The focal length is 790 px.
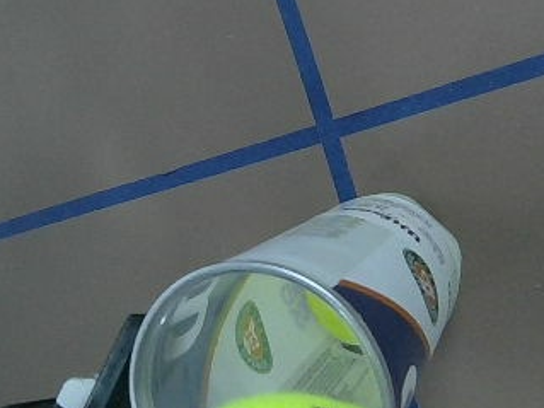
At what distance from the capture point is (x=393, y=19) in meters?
0.396

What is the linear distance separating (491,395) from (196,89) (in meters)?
0.221

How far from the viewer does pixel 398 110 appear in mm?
401

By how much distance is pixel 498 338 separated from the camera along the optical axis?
40.2 centimetres

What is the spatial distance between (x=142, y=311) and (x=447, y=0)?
23.9 cm

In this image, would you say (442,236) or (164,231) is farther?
(164,231)

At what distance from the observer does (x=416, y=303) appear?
0.901 ft

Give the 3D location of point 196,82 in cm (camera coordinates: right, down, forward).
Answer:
(-4.1, -6.7, 42.9)

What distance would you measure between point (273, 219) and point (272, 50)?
90mm

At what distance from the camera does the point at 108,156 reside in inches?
17.67

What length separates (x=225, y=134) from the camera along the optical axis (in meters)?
0.428

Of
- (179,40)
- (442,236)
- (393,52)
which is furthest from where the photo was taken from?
(179,40)

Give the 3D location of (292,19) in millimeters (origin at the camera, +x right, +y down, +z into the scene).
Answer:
(11, -97, 410)

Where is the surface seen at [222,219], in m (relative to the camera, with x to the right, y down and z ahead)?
(-0.027, 0.008, 0.435)

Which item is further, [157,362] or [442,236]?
[442,236]

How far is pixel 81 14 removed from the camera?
17.41 inches

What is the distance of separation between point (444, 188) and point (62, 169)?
218 millimetres

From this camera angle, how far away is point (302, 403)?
0.499 ft

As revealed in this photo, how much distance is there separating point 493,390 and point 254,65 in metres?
0.206

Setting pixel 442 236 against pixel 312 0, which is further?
pixel 312 0

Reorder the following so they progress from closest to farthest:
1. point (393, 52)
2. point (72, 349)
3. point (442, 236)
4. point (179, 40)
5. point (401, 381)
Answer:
1. point (401, 381)
2. point (442, 236)
3. point (393, 52)
4. point (179, 40)
5. point (72, 349)

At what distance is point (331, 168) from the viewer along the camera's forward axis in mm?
414

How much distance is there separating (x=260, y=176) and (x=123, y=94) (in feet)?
0.303
